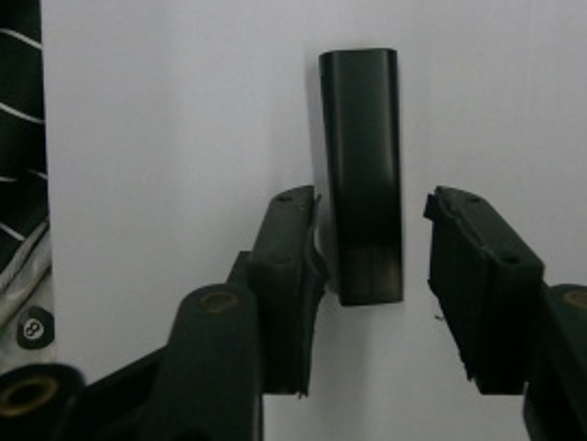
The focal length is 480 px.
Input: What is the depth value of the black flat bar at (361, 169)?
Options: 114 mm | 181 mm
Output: 114 mm
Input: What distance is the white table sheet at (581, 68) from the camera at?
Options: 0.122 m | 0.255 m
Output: 0.122 m
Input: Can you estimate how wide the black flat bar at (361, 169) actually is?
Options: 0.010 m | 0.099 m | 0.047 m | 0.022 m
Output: 0.022 m
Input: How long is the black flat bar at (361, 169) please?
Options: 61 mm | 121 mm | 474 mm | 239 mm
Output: 61 mm
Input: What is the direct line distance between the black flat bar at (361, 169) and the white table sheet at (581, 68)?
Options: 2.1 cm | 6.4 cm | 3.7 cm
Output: 6.4 cm
